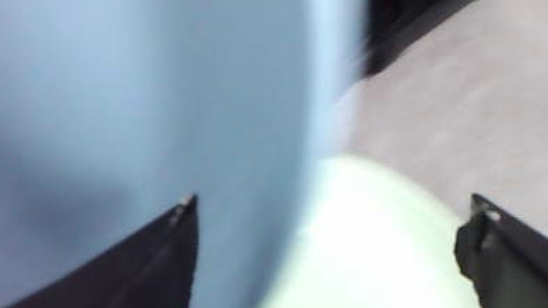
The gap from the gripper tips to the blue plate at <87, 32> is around 8 cm.
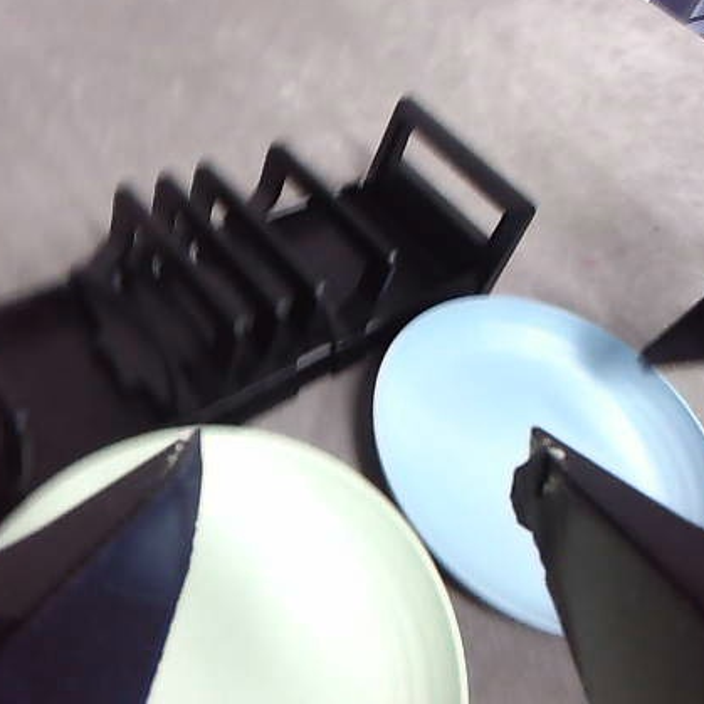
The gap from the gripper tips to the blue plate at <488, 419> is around 31 cm.
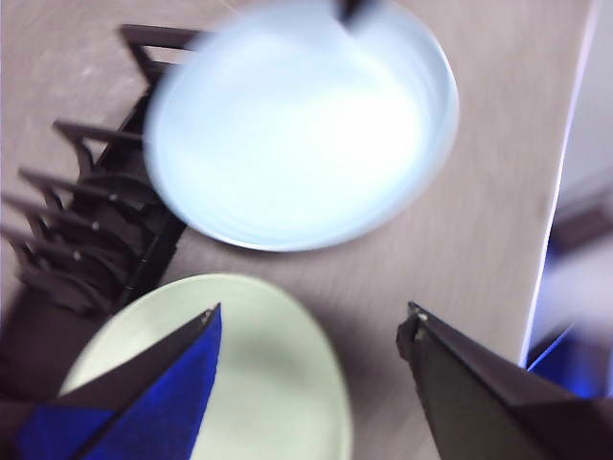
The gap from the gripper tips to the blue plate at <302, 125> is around 24 cm.
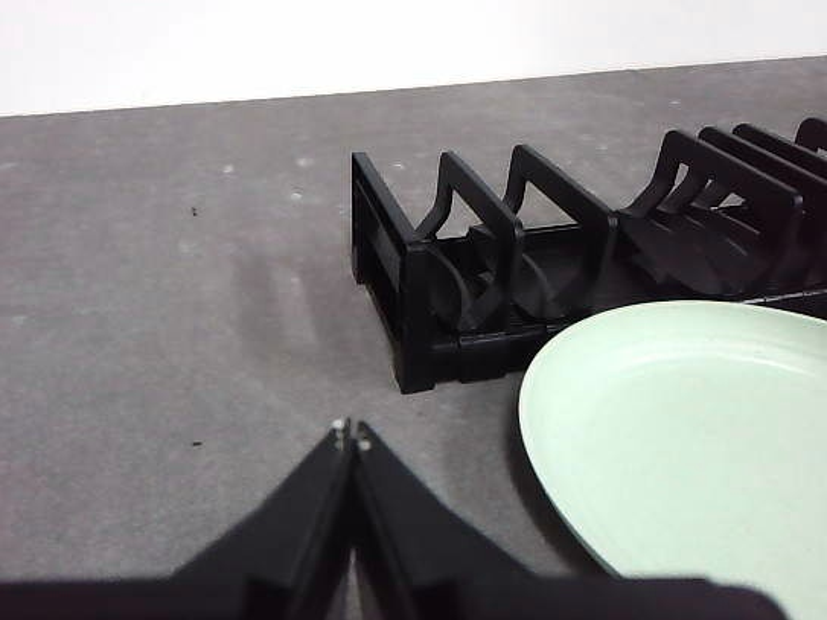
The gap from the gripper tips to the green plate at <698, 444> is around 22 cm.
